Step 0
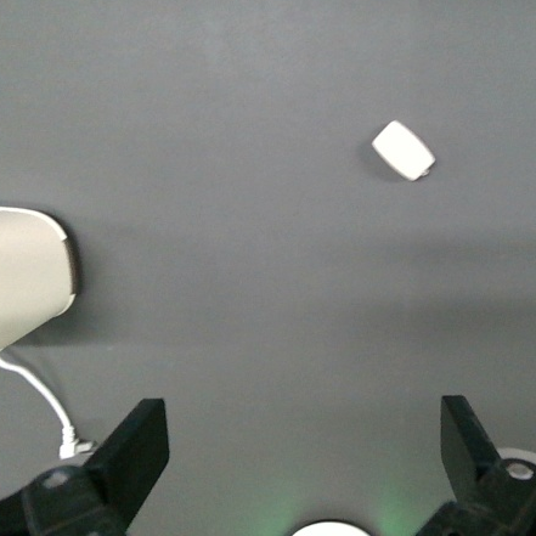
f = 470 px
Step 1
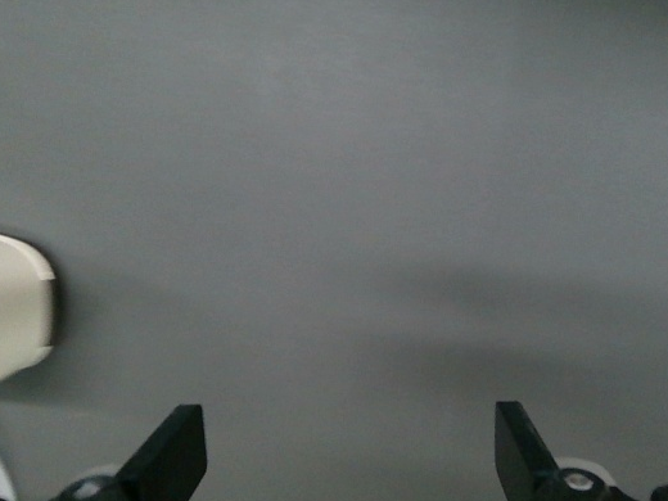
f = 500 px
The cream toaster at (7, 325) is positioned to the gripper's left.
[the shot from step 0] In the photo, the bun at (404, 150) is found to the right of the gripper.
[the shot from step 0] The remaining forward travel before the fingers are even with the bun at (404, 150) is thirty-four centimetres.
